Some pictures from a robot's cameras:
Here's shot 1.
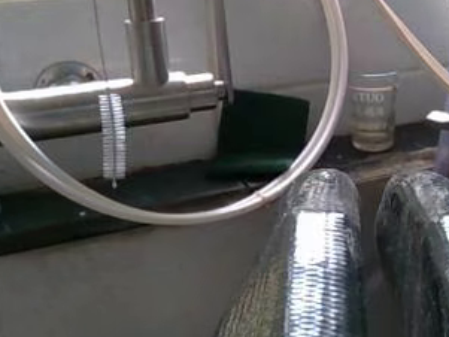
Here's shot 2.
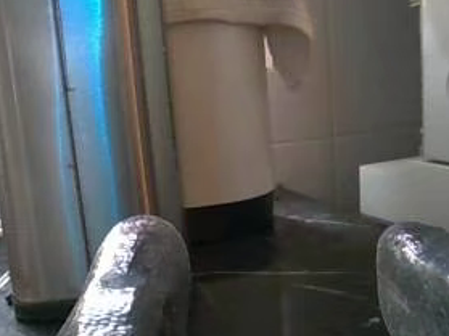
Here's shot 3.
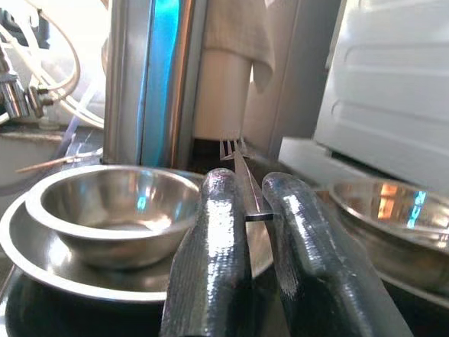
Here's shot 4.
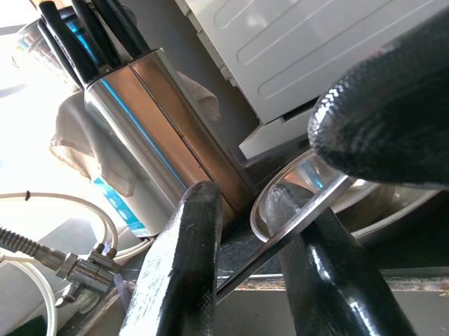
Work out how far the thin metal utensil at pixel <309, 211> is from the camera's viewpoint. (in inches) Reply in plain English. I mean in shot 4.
Estimated at 2.6 in.
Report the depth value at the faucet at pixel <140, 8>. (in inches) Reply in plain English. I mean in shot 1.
Roughly 14.3 in from the viewpoint.
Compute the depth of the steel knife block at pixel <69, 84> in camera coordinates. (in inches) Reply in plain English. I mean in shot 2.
The depth is 14.3 in.
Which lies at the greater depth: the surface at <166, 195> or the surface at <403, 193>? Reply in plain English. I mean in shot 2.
I think the surface at <403, 193>.
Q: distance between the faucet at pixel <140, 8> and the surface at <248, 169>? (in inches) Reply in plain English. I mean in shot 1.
About 5.0 in.
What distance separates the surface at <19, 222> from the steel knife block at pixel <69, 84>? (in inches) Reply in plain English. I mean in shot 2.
About 3.4 in, straight-line.
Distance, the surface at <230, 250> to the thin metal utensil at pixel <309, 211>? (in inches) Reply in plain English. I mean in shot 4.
That's roughly 10.2 in.
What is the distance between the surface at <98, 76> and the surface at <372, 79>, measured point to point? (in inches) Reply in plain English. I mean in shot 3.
Close to 17.2 in.
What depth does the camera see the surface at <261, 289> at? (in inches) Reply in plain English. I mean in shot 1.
Its depth is about 2.7 in.
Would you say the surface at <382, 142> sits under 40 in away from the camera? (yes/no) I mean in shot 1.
Yes
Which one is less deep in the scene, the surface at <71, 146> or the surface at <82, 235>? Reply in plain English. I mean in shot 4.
That's the surface at <71, 146>.
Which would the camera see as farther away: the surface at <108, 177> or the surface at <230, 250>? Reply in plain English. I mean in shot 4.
The surface at <108, 177>, I'd say.
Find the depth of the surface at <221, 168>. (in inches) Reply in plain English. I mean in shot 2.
I'd say 19.9 in.
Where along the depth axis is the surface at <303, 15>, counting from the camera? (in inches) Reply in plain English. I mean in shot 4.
Around 19.4 in.
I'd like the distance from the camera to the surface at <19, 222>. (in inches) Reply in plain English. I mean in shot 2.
It's about 14.8 in away.
